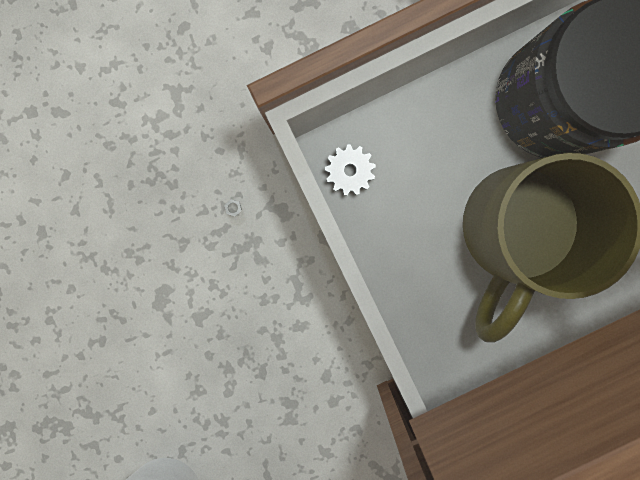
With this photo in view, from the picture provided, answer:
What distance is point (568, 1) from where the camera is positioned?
0.50 metres

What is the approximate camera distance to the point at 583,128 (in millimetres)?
406

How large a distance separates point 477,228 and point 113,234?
0.23 meters

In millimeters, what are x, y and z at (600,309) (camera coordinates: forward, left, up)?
(525, -176, -44)

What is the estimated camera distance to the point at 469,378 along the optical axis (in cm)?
52.6

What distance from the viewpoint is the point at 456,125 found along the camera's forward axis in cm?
52.1

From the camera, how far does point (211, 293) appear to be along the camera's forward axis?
534 millimetres

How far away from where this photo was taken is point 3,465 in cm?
53.8

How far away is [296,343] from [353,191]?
10.5 centimetres

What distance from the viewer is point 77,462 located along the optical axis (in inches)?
21.16

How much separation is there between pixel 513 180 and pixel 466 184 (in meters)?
0.10

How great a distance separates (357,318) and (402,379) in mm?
118

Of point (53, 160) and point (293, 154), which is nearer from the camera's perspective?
point (293, 154)

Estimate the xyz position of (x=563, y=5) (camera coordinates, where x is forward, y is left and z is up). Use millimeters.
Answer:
(506, -147, 142)

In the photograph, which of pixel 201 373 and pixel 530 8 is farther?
pixel 201 373

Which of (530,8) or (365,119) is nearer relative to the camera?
(530,8)

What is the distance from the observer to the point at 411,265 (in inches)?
20.62
